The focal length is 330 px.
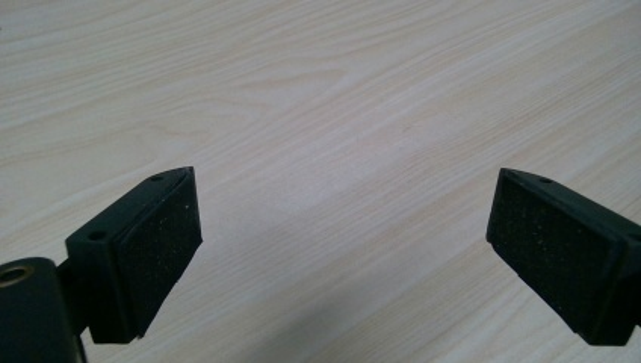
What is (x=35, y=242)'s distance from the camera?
0.503ft

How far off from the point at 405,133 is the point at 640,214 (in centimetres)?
13.2

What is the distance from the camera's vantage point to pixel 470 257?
16.1cm

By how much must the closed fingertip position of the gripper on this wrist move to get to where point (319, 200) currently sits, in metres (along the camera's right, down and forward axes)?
(-0.010, 0.008, 0.060)

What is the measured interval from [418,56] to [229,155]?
0.146 meters

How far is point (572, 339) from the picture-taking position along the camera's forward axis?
145mm

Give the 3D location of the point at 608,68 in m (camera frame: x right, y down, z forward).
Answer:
(0.205, -0.080, 0.232)

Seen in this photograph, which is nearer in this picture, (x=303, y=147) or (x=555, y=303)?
(x=555, y=303)

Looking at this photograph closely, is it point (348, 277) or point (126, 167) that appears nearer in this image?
point (348, 277)

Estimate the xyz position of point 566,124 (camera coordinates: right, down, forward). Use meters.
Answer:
(0.155, -0.036, 0.205)

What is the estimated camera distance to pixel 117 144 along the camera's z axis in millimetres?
182

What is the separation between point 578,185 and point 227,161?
19.7cm

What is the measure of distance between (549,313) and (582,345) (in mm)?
17

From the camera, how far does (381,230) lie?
0.165 m

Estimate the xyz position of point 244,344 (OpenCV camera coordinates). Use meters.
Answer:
(-0.032, 0.069, 0.138)

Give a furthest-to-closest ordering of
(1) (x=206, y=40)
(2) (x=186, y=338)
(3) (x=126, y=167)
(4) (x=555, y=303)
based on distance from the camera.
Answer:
(1) (x=206, y=40) → (3) (x=126, y=167) → (2) (x=186, y=338) → (4) (x=555, y=303)

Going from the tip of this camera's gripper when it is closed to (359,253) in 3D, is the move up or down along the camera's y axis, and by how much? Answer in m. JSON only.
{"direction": "down", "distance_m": 0.033}

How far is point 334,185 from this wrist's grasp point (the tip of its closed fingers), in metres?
0.065

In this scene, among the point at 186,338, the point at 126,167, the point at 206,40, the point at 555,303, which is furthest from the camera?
the point at 206,40

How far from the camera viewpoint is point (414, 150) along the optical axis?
0.623 feet

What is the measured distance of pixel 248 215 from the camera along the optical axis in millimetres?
166

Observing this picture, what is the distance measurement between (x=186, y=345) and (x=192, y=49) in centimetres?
18.2

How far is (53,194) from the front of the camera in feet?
0.544

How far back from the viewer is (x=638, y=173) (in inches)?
7.48

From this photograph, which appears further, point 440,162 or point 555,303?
point 440,162

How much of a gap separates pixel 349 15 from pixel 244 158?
0.472ft

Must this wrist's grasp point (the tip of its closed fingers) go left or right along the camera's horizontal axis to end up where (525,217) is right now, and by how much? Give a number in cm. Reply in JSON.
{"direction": "right", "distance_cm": 4.2}
